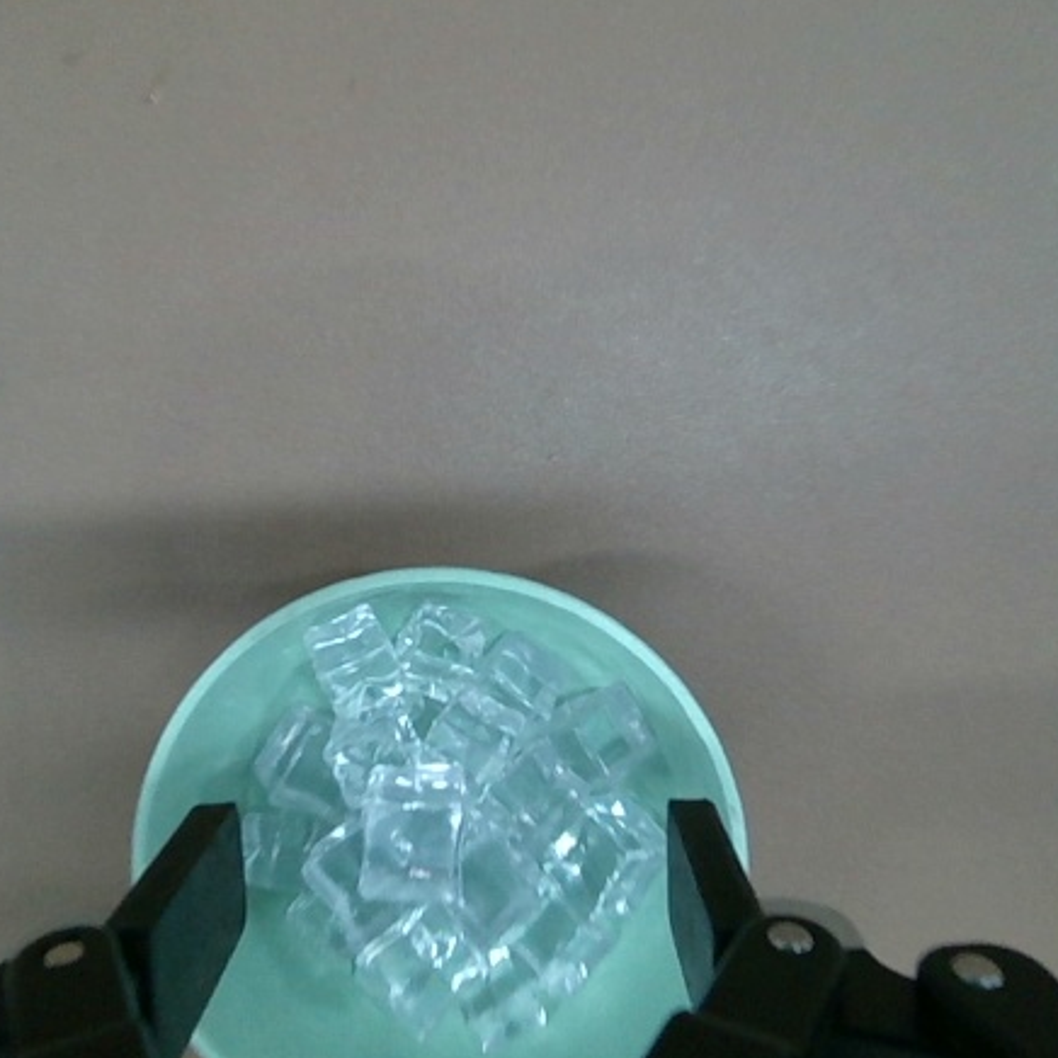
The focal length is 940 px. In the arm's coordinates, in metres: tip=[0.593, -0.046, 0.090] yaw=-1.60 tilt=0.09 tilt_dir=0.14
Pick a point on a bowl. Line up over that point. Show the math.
Bowl: pixel (285, 1013)
Where the gripper would land: (471, 736)
Error right in the picture ≈ -0.045 m
Error up in the picture ≈ -0.064 m
Picture right, in the arm's axes = (cos(yaw), sin(yaw)) = (cos(-1.60), sin(-1.60)) = (-0.029, -1.000)
Picture up, in the arm's axes = (-sin(yaw), cos(yaw)) = (1.000, -0.029)
Move = error right × picture right + error up × picture up = -0.045 × (-0.029, -1.000) + (-0.064) × (1.000, -0.029) = (-0.063, 0.047) m
Target = tip + move = (0.593, -0.046) + (-0.063, 0.047) = (0.530, 0.001) m
Length of the move = √((-0.063)² + 0.047²) = 0.079 m
Lined up before the move (within 0.02 m)? 0.079 ≥ 0.02, so no
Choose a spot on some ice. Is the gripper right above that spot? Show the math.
Ice: pixel (292, 760)
Where the gripper would land: (471, 736)
Error right in the picture ≈ -0.044 m
Error up in the picture ≈ -0.005 m
Picture right, in the arm's axes = (cos(yaw), sin(yaw)) = (cos(-1.60), sin(-1.60)) = (-0.029, -1.000)
Picture up, in the arm's axes = (-sin(yaw), cos(yaw)) = (1.000, -0.029)
Move = error right × picture right + error up × picture up = -0.044 × (-0.029, -1.000) + (-0.005) × (1.000, -0.029) = (-0.004, 0.044) m
Target = tip + move = (0.593, -0.046) + (-0.004, 0.044) = (0.589, -0.002) m
Length of the move = √((-0.004)² + 0.044²) = 0.044 m
Lined up (within 0.02 m)? 0.044 ≥ 0.02, so no
